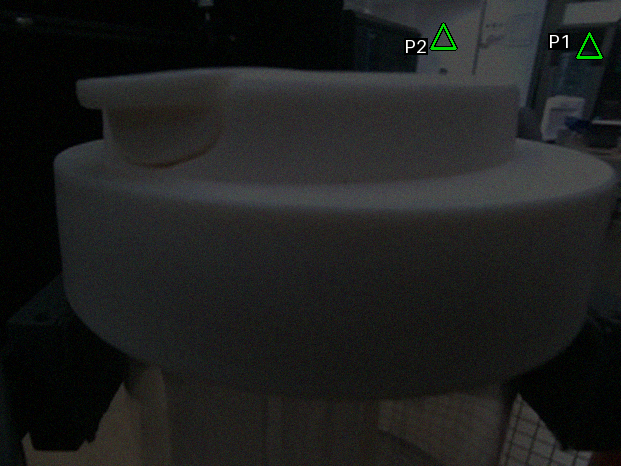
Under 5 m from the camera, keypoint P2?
Yes
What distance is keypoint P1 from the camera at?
3.69 m
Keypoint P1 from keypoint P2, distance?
1.15 m
